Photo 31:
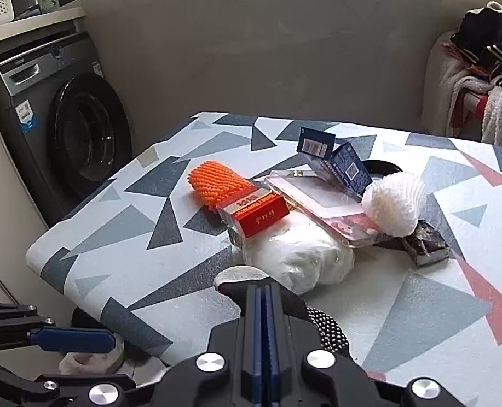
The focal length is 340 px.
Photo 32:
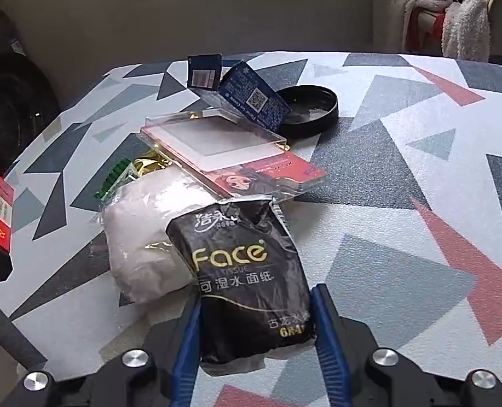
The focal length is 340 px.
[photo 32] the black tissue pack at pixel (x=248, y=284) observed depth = 0.109 m.
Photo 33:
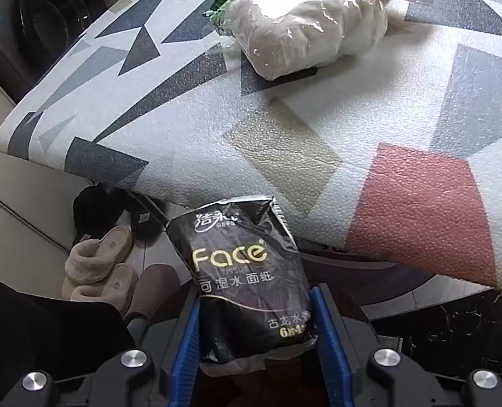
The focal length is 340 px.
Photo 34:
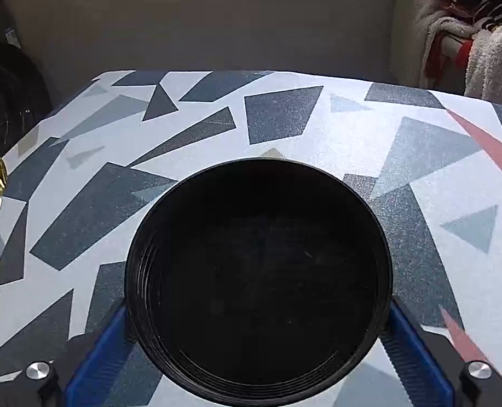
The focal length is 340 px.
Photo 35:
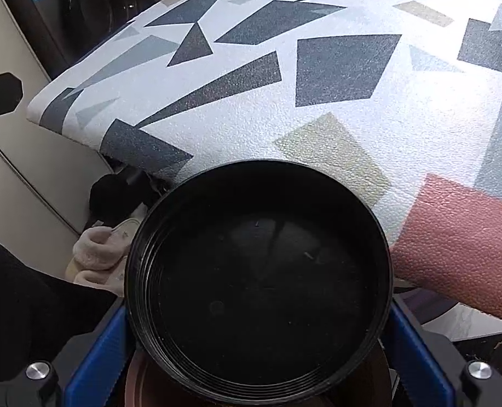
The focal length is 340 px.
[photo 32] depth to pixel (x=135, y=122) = 0.481 m.
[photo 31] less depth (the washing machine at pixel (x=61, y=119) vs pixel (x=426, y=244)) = Pixel (x=426, y=244).
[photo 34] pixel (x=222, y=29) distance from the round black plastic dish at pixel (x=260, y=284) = 1.090 m.
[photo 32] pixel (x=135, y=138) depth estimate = 0.445 m.
